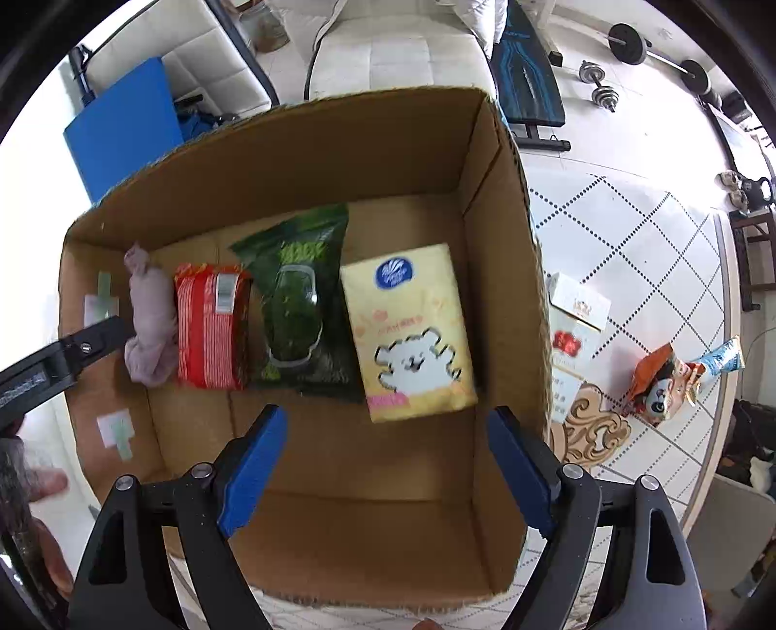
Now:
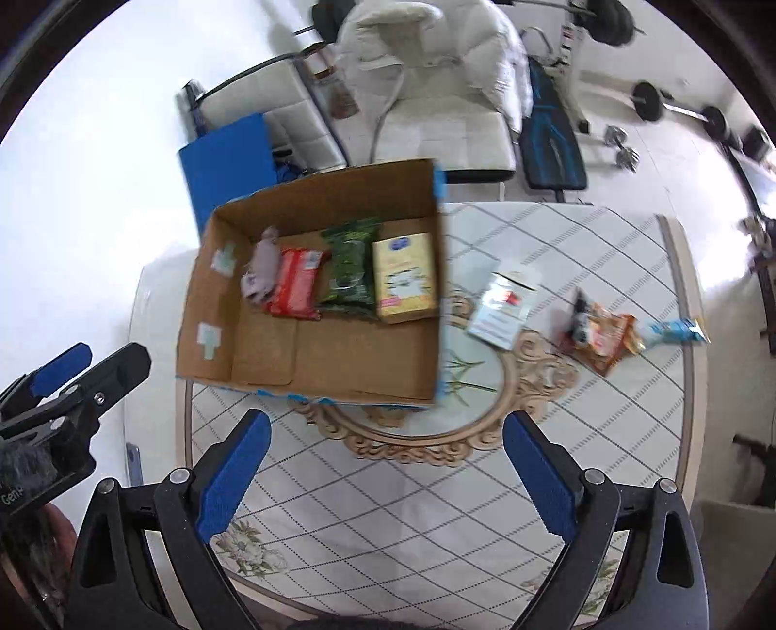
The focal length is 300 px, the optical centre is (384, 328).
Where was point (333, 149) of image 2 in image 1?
[256, 84]
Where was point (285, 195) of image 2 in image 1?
[153, 188]
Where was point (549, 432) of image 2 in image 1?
hidden
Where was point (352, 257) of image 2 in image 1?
[298, 302]
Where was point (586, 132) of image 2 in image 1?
[558, 64]
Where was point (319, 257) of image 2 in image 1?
[235, 286]
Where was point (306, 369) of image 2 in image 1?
hidden
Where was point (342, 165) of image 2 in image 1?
[267, 104]
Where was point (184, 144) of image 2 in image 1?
[70, 119]
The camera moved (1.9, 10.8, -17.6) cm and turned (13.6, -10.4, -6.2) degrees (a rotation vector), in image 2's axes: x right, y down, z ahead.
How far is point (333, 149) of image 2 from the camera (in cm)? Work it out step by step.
Same point in image 1: (256, 84)
Lens distortion: too large to triangulate
Depth ≈ 79.3 cm
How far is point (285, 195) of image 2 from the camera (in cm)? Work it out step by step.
Same point in image 1: (153, 188)
Lens distortion: too large to triangulate
Depth ≈ 35.0 cm
